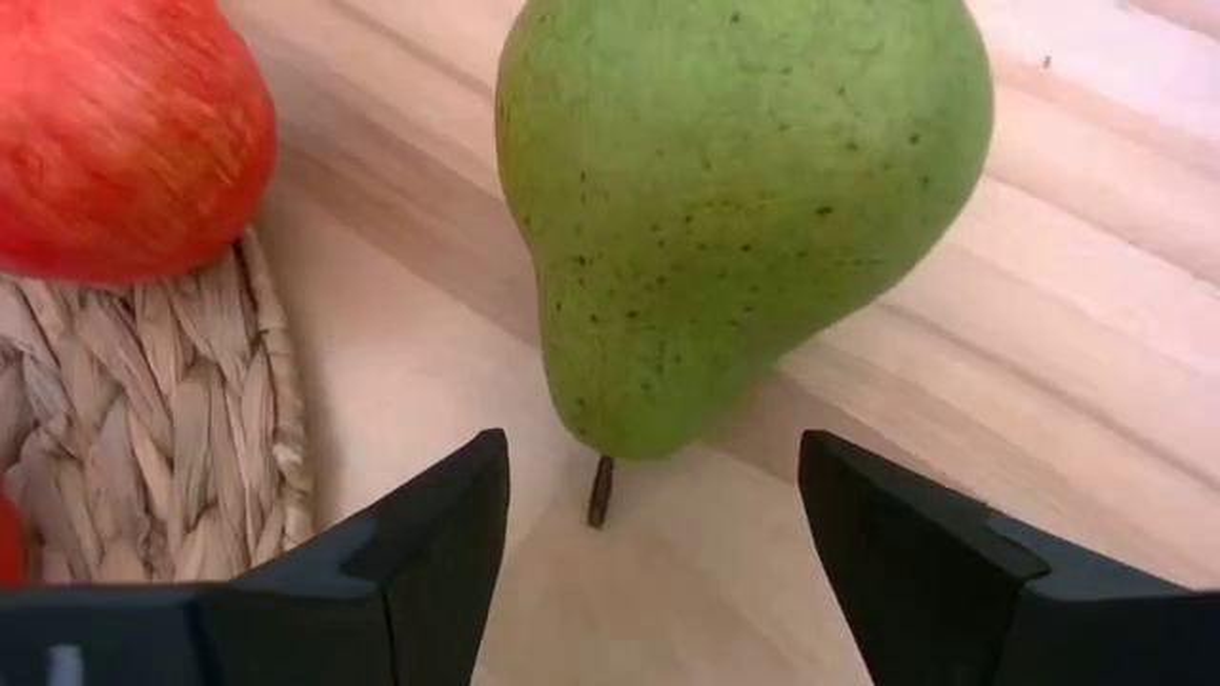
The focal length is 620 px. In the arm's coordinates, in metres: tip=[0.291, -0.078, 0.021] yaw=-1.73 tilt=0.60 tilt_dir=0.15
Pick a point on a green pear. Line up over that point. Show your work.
Green pear: pixel (744, 140)
Spot straight below the gripper: (670, 451)
Gap right in the image ≈ 0.015 m
Gap up in the image ≈ 0.036 m
Image right, in the arm's axes = (cos(yaw), sin(yaw)) = (cos(-1.73), sin(-1.73)) = (-0.159, -0.987)
Image up, in the arm's axes = (-sin(yaw), cos(yaw)) = (0.987, -0.159)
Move = gap right · image right + gap up · image up = 0.015 · (-0.159, -0.987) + 0.036 · (0.987, -0.159) = (0.033, -0.021) m
Goal = tip + move = (0.291, -0.078) + (0.033, -0.021) = (0.324, -0.099) m
Length of the move = √(0.033² + (-0.021)²) = 0.039 m
Lined up before moving (within 0.02 m)? 0.039 ≥ 0.02, so no
